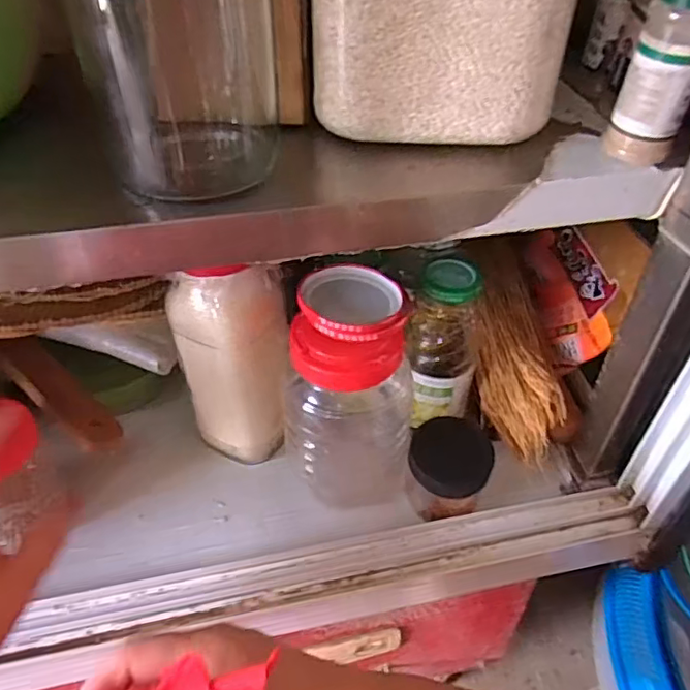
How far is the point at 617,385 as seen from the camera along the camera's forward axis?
1.446 feet

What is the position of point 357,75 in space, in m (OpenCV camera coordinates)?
(0.007, -0.146, 0.327)

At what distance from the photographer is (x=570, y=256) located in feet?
1.722

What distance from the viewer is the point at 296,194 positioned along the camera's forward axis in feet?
1.290

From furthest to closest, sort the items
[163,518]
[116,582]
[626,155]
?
[163,518] > [116,582] > [626,155]

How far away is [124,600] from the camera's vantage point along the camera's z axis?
421 millimetres

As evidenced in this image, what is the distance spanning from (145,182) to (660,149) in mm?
287

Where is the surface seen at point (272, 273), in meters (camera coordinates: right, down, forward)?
(-0.051, -0.050, 0.419)

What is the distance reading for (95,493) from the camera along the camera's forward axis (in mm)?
491

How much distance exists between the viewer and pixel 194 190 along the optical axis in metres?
0.329

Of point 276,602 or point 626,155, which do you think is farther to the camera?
point 276,602

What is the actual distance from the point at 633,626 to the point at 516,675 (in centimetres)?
18.1

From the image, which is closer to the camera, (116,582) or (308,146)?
(308,146)

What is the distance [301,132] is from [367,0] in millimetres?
94

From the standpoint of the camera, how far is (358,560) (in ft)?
1.471

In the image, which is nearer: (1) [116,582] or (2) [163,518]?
(1) [116,582]

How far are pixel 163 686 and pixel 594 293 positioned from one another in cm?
41.3

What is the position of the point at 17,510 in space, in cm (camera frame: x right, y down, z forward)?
(-24.3, 12.3, 44.6)

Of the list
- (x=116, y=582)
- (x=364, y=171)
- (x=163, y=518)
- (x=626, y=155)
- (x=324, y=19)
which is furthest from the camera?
(x=163, y=518)

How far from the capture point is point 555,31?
31.6 cm

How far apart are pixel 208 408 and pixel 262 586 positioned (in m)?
0.143

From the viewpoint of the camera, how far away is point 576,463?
0.513 metres

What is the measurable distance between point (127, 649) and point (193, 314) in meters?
0.219
